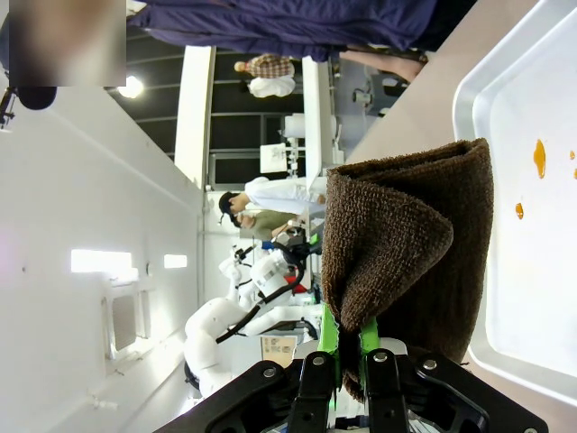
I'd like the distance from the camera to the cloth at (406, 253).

10.4 cm

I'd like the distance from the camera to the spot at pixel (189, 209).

520.4 cm

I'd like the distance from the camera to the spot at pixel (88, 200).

221.1 cm

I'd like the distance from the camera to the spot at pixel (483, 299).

34.8 cm

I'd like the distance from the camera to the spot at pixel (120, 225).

275.1 cm

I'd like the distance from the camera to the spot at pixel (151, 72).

532.8 cm

